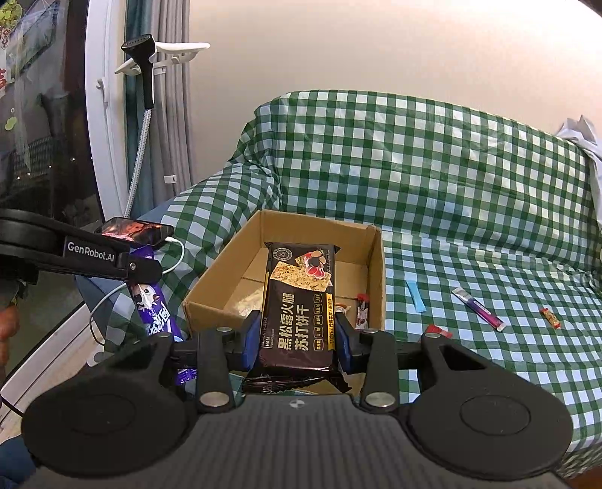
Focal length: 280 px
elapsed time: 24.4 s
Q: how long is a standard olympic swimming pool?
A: an olympic swimming pool is 50 meters long.
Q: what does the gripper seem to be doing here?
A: it seems to be moving packaged snacks into or out of a cardboard box.
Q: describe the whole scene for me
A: a black gripper is holding a dark snack package in front of an open cardboard box. behind it is a couch covered in green and white checkered fabric with a few small wrapped items scattered on it. there's a glass door and curtains on the left, and another black device labeled genrobot.
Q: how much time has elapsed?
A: 24.4 s
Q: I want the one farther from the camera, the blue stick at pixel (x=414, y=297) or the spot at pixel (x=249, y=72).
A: spot at pixel (x=249, y=72)
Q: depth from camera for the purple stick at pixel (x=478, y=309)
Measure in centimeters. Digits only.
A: 54.6
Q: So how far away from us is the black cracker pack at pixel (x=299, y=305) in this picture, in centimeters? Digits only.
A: 14.4
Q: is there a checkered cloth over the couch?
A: yes, there is
